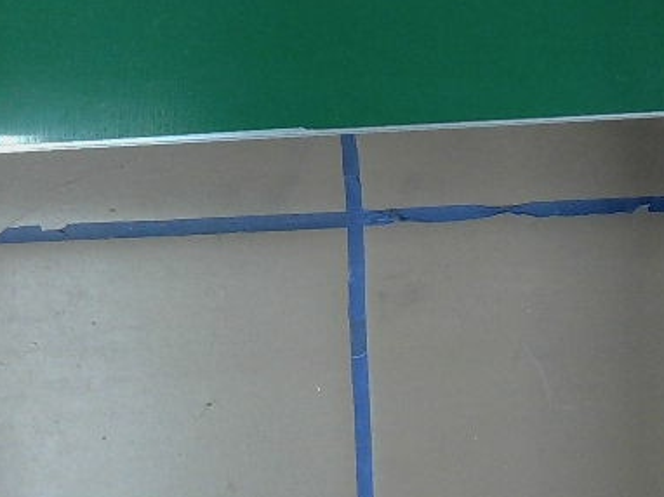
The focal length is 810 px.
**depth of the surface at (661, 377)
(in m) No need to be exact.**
0.50 m.

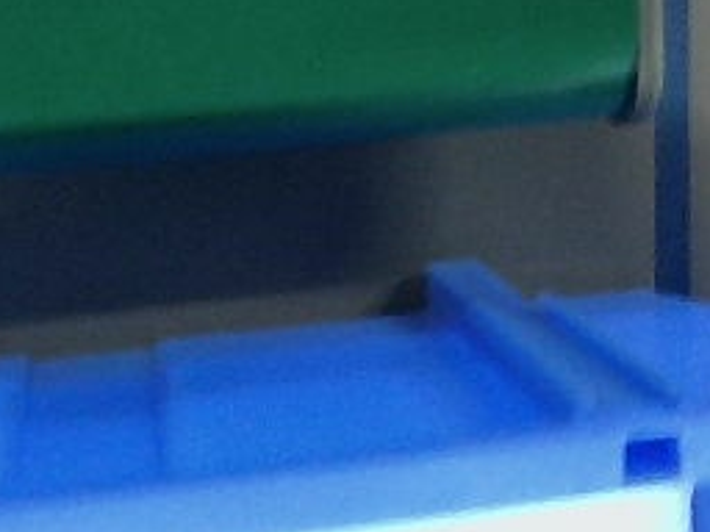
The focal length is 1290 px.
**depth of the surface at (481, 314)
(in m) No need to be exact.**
0.29 m.

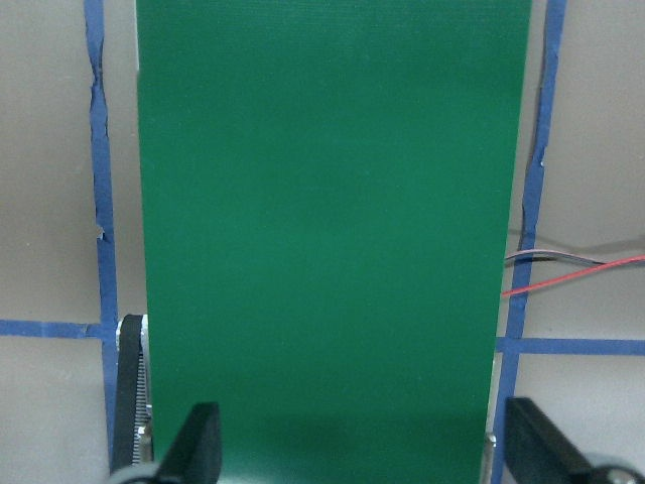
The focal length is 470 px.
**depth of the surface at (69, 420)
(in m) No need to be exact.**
0.29 m.

